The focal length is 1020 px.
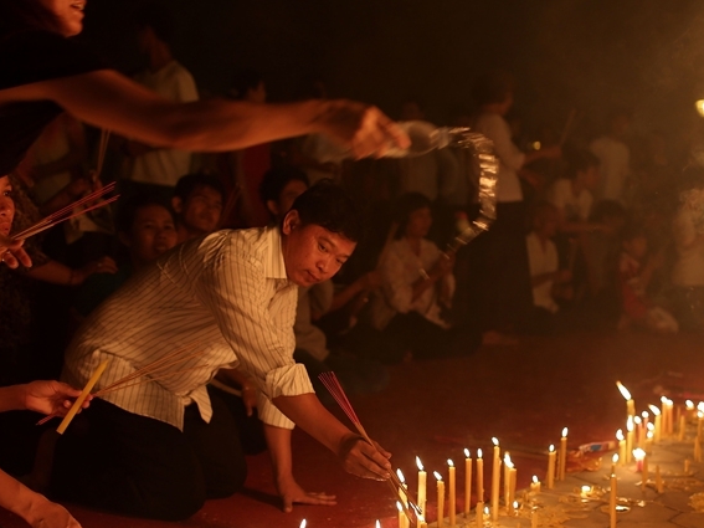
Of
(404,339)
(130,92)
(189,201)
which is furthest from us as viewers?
(404,339)

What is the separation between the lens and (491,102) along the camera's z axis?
8.41 metres

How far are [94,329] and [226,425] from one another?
0.76m

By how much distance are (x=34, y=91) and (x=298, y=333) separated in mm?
4349

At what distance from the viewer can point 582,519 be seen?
13.8 feet

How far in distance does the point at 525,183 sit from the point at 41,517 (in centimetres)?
767

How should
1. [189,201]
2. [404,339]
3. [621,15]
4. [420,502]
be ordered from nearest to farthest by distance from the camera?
1. [420,502]
2. [189,201]
3. [404,339]
4. [621,15]

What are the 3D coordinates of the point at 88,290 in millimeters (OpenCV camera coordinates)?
(-1317, 134, 5273)

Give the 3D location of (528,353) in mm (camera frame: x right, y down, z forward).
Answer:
(1480, 750, 8502)

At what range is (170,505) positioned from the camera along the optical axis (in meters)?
4.22

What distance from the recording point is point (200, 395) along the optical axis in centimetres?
455

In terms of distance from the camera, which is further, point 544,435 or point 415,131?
point 544,435

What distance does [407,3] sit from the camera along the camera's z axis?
10.6m

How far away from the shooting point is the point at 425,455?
5.36m

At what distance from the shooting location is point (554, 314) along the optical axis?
9508 millimetres

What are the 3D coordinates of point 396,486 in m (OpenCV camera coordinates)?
(0.17, 0.86, 3.95)

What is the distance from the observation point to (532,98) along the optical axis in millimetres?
11630

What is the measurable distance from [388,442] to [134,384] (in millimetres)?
1740

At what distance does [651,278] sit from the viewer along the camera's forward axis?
34.6ft

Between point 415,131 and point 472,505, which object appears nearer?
point 415,131

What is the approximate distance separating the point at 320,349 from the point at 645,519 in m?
2.85

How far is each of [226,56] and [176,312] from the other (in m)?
5.05

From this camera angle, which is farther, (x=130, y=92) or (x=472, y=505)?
(x=472, y=505)
